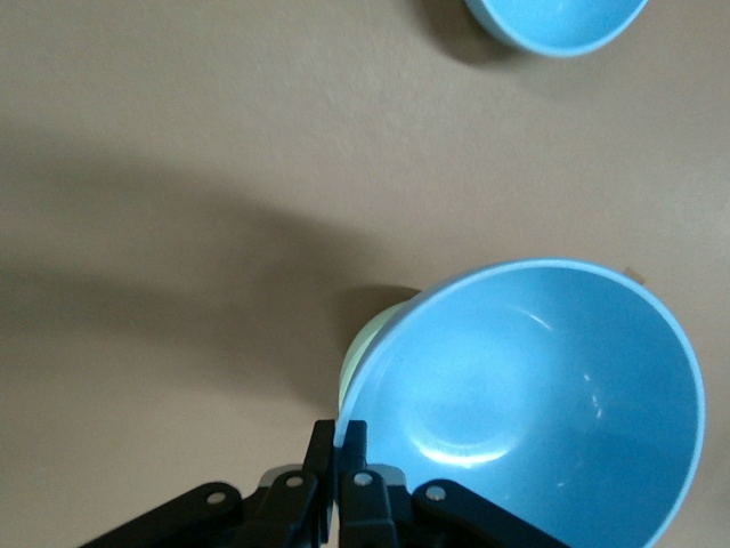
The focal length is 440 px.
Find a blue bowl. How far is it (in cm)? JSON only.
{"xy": [536, 383], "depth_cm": 17.9}
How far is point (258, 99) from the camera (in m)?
0.273
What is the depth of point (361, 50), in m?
0.279
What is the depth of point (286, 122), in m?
0.281
